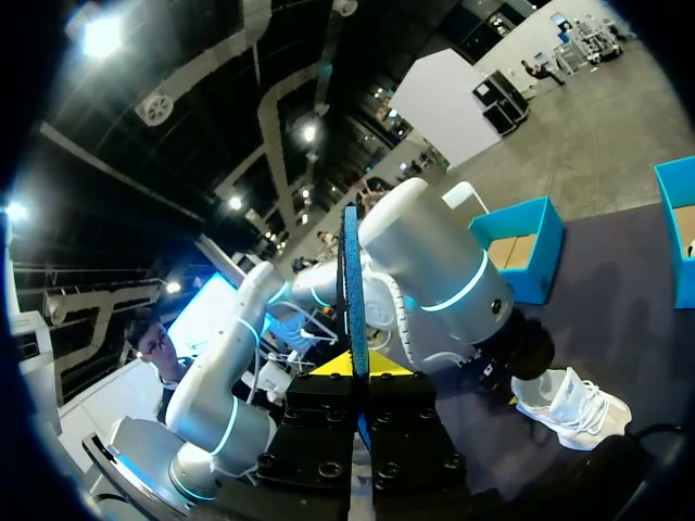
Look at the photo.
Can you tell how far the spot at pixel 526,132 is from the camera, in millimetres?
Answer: 3171 millimetres
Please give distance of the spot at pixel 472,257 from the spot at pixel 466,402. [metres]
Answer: 0.472 metres
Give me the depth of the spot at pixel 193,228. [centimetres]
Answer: 523.2 centimetres
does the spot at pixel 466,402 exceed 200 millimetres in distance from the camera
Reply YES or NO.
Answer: YES
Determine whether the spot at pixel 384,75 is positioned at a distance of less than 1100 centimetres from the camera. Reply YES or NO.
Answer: YES
